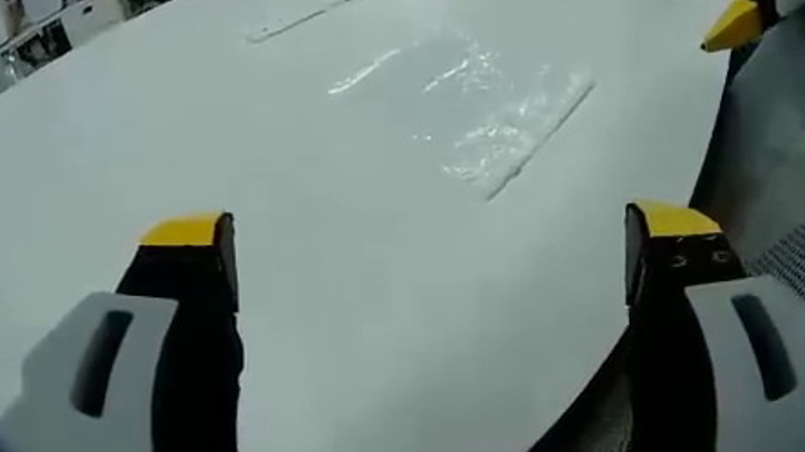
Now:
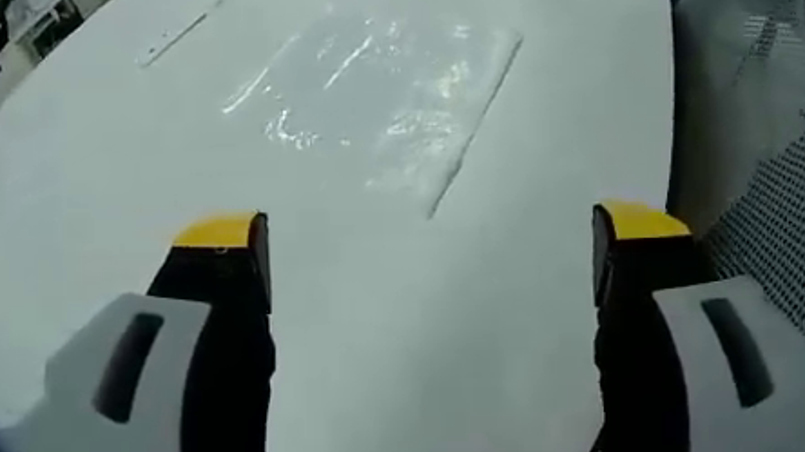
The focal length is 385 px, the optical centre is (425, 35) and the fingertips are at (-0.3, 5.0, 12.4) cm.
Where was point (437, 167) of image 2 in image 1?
[501, 169]
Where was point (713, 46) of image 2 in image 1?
[754, 121]
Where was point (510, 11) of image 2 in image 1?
[591, 62]
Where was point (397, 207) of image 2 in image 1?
[461, 193]
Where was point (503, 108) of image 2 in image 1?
[567, 133]
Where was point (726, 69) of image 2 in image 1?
[757, 139]
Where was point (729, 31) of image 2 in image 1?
[767, 108]
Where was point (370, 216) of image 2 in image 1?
[437, 196]
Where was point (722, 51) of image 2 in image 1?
[761, 126]
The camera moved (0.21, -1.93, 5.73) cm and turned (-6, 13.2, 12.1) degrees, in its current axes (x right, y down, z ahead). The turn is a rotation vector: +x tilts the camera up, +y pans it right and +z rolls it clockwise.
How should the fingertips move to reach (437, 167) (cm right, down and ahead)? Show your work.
In image 1: (501, 169)
Lens distortion: small
Without the rotation = (501, 169) rotated by (6, -13.2, -12.1) degrees = (432, 114)
Parallax in y = 114 - 167 = -53 px
Pixels from centre = 114 - 35 = 79 px
Depth = (focal length * move down - pixels from centre * move ahead) / parallax = (385 * (-1.93) - 79 * 5.73) / (-53) = (-743.05 - 452.67) / (-53) = -1195.72 / (-53) = 22.6 cm
Right of the camera ≈ 0.7 cm
Down from the camera ≈ 8.1 cm
From the fingertips = (right, down, depth) - fingertips = (0.7, 8.1, 22.6) - (-0.3, 5.0, 12.4) = (1.0, 3.1, 10.2) cm
Would the fingertips close on that exact spot? no
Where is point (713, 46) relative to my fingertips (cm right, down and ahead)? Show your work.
In image 1: (754, 121)
Lens distortion: too large to triangulate
Depth by eye ≈ 22.9 cm
Right of the camera ≈ 21.6 cm
Down from the camera ≈ 0.8 cm
From the fingertips = (right, down, depth) - fingertips = (21.6, 0.8, 22.9) - (-0.3, 5.0, 12.4) = (21.9, -4.2, 10.5) cm
Would the fingertips close on that exact spot? no
